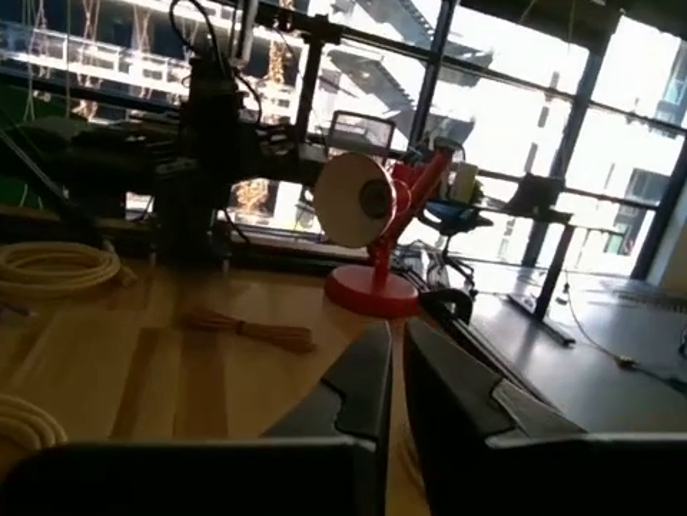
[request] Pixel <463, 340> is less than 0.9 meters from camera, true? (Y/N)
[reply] Y
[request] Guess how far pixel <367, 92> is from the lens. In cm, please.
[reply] 348 centimeters from the camera.
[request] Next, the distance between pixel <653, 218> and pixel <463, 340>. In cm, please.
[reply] ~470 centimeters
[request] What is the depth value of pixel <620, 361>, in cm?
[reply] Depth: 300 centimeters.
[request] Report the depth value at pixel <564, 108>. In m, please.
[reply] The camera is 3.82 meters from pixel <564, 108>.
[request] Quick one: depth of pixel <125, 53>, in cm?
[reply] Looks like 293 centimeters.
